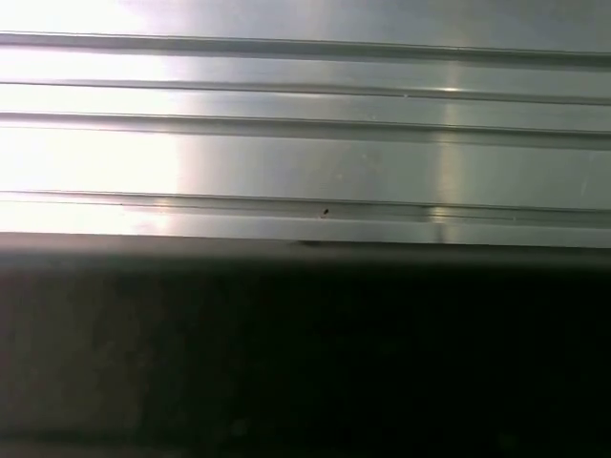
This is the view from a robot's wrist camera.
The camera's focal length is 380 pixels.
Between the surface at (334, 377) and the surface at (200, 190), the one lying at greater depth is the surface at (200, 190).
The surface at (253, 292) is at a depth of 17 cm.
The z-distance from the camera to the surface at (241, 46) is 19 cm.
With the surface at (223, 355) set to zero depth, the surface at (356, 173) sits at 3 cm.
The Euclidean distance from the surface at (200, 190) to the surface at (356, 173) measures 8 cm.
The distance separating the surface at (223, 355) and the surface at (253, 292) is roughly 3 cm.
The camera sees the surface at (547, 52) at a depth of 19 cm.
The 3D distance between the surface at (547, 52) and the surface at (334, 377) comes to 19 cm.
